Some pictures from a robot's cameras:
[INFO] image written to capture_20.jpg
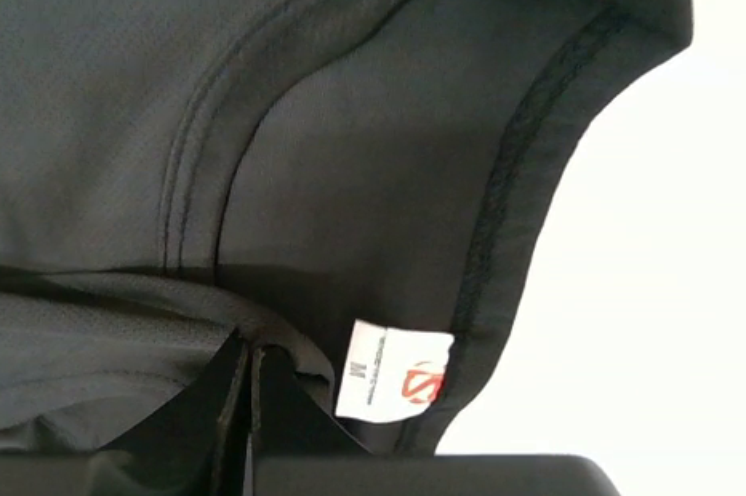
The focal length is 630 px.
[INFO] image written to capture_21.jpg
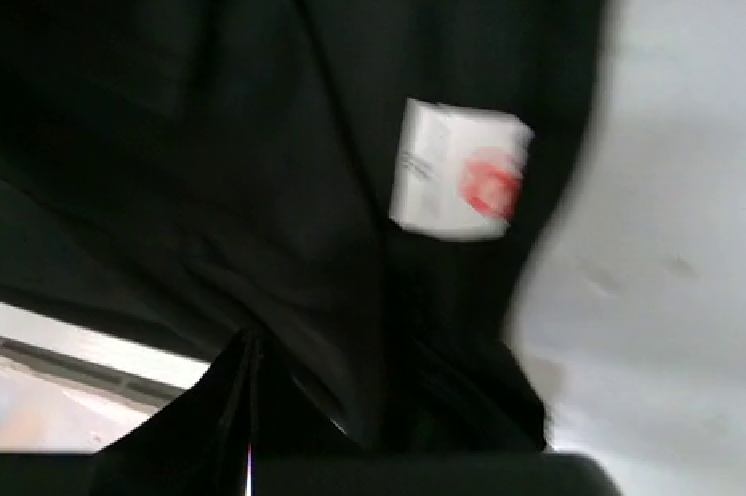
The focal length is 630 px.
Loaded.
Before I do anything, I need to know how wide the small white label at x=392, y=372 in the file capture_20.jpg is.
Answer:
0.026 m
